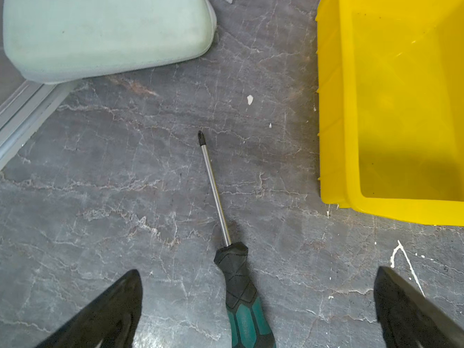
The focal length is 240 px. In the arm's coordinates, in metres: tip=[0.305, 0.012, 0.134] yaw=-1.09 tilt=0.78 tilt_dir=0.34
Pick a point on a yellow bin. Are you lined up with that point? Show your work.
Yellow bin: pixel (435, 148)
Going straight down, the gripper lands at: (239, 262)
Gap right in the picture ≈ 0.214 m
Gap up in the picture ≈ 0.103 m
Picture right, in the arm's axes = (cos(yaw), sin(yaw)) = (cos(-1.09), sin(-1.09)) = (0.462, -0.887)
Picture up, in the arm's axes = (-sin(yaw), cos(yaw)) = (0.887, 0.462)
Move = gap right * picture right + gap up * picture up = 0.214 * (0.462, -0.887) + 0.103 * (0.887, 0.462) = (0.190, -0.142) m
New position = tip + move = (0.305, 0.012) + (0.190, -0.142) = (0.495, -0.130) m
Distance to move = sqrt(0.190^2 + (-0.142)^2) = 0.237 m
Lined up (within 0.02 m)? 0.237 >= 0.02, so no
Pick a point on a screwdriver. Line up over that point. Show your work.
Screwdriver: pixel (253, 342)
Going straight down, the gripper lands at: (239, 262)
Gap right in the picture ≈ 0.011 m
Gap up in the picture ≈ -0.051 m
Picture right, in the arm's axes = (cos(yaw), sin(yaw)) = (cos(-1.09), sin(-1.09)) = (0.462, -0.887)
Picture up, in the arm's axes = (-sin(yaw), cos(yaw)) = (0.887, 0.462)
Move = gap right * picture right + gap up * picture up = 0.011 * (0.462, -0.887) + (-0.051) * (0.887, 0.462) = (-0.040, -0.033) m
New position = tip + move = (0.305, 0.012) + (-0.040, -0.033) = (0.265, -0.021) m
Distance to move = sqrt((-0.040)^2 + (-0.033)^2) = 0.052 m
Lined up before the move (within 0.02 m)? 0.052 >= 0.02, so no
